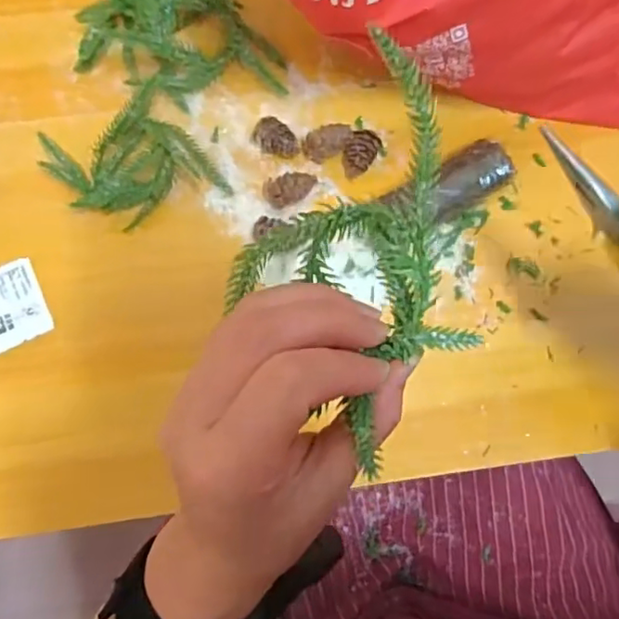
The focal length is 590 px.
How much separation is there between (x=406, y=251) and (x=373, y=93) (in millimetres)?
291

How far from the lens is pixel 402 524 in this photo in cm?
43.3

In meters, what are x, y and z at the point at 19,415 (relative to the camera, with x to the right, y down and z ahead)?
(-0.188, 0.072, 0.399)

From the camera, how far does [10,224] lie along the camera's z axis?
0.443 meters

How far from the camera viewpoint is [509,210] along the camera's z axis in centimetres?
42.8

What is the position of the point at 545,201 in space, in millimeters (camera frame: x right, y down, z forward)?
(175, -77, 427)

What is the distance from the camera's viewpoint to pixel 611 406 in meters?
0.379

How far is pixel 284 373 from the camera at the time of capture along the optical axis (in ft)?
0.543

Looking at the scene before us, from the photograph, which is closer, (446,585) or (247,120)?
(446,585)

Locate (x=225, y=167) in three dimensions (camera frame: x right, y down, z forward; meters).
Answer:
(-0.059, -0.102, 0.449)

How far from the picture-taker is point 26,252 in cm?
43.6

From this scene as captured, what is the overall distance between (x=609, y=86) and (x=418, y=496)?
327mm

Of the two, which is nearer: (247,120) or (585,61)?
(585,61)

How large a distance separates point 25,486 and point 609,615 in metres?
0.401

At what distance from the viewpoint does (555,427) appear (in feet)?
1.248

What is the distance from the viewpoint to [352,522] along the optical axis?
1.441ft

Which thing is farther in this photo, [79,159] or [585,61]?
[79,159]

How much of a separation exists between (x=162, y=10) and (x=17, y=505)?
357mm

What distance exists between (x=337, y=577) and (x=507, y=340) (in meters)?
0.212

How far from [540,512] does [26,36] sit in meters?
0.534

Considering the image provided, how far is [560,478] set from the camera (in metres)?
0.430
